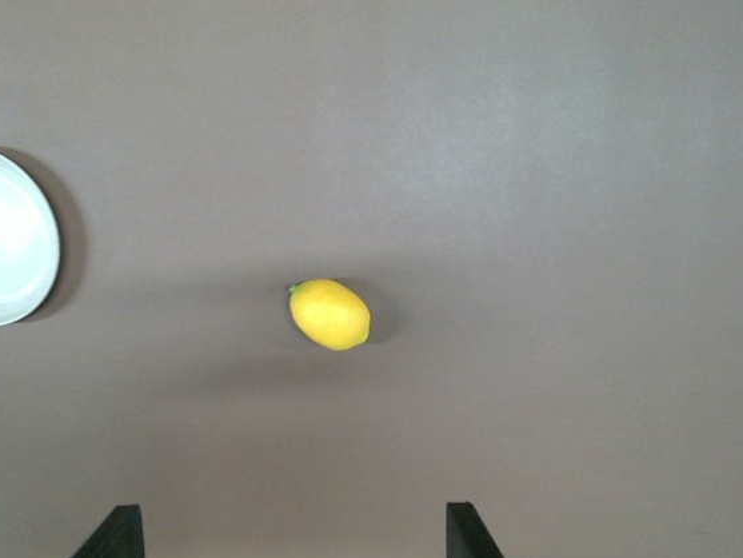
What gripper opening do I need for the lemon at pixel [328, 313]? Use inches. Best guess: 3.0 inches.
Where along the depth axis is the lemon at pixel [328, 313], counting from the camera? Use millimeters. 505 millimeters or so.
